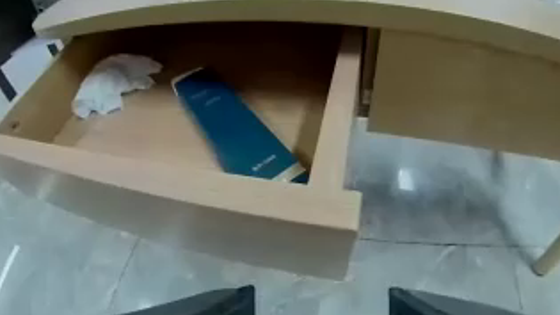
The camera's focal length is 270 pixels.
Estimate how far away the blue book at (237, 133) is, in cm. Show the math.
Real span ≈ 4.7 cm
Edges: (213, 157), (257, 115)
Span in the image = √((257 - 213)² + (157 - 115)²) = 61 px
Distance = focal length · real span / span in the image = 270 · 4.7 / 61 = 20.8 cm
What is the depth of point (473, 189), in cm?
59.5
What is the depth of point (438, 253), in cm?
49.7
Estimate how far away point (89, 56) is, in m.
0.259
